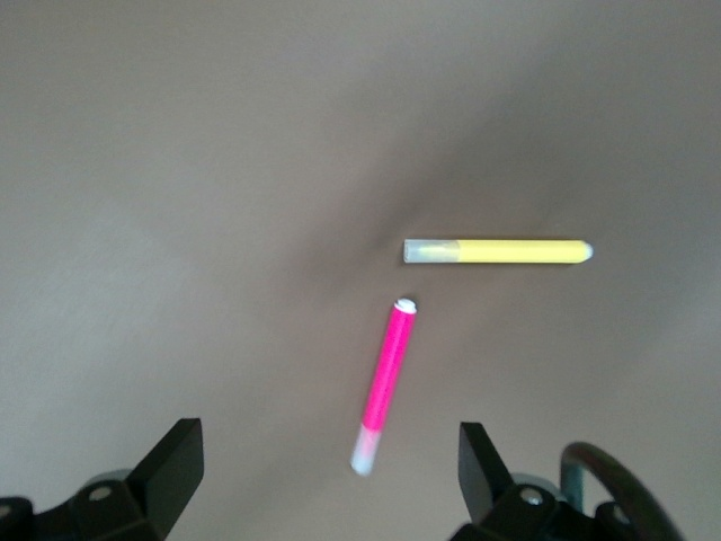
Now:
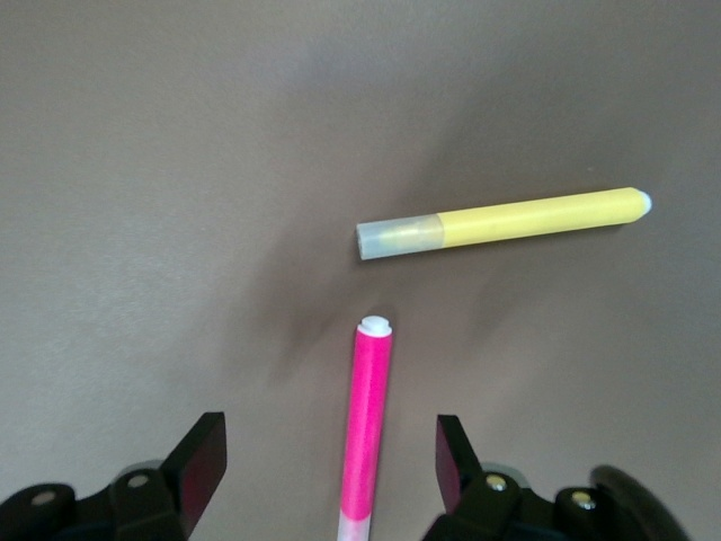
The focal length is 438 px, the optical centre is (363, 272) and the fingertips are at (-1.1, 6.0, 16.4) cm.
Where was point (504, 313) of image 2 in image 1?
[489, 311]
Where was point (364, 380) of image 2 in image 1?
[394, 340]
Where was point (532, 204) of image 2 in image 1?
[517, 242]
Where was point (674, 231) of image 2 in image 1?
[604, 273]
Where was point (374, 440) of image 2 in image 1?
[394, 381]
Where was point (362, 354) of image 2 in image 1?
[395, 322]
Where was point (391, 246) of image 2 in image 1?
[425, 256]
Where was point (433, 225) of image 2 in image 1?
[453, 247]
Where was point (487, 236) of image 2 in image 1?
[486, 258]
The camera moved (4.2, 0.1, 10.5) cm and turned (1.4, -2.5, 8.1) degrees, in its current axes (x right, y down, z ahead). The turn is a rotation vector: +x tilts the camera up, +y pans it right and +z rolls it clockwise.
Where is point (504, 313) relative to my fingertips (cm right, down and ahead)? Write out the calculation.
Match in image 1: (489, 311)
Lens distortion: small
Corrected for the turn = (489, 311) rotated by (-1.4, 2.5, -8.1) degrees = (515, 303)
Parallax in x = 515 - 504 = 11 px
Pixels from centre = 515 - 363 = 152 px
Depth = (focal length * move right - pixels from centre * move ahead) / parallax = (438 * 4.2 - 152 * 10.5) / 11 = (1839.6 - 1596) / 11 = 243.6 / 11 = 22.1 cm
Right of the camera = (x - centre x) * depth / focal length = (504 - 363) * 22.1 / 438 = 7.1 cm
Down from the camera = (y - centre y) * depth / focal length = (313 - 272) * 22.1 / 438 = 2.1 cm
From the fingertips = (right, down, depth) - fingertips = (7.1, 2.1, 22.1) - (-1.1, 6.0, 16.4) = (8.2, -3.9, 5.7) cm
Between the fingers? no
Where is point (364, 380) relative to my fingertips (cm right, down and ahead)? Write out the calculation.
Match in image 1: (394, 340)
Lens distortion: small
Corrected for the turn = (394, 340) rotated by (-1.4, 2.5, -8.1) degrees = (424, 345)
Parallax in x = 424 - 364 = 60 px
Pixels from centre = 424 - 363 = 61 px
Depth = (focal length * move right - pixels from centre * move ahead) / parallax = (438 * 4.2 - 61 * 10.5) / 60 = (1839.6 - 640.5) / 60 = 1199.1 / 60 = 20.0 cm
Right of the camera = (x - centre x) * depth / focal length = (364 - 363) * 20.0 / 438 = 0.0 cm
Down from the camera = (y - centre y) * depth / focal length = (380 - 272) * 20.0 / 438 = 4.9 cm
From the fingertips = (right, down, depth) - fingertips = (0.0, 4.9, 20.0) - (-1.1, 6.0, 16.4) = (1.1, -1.1, 3.6) cm
Between the fingers? no
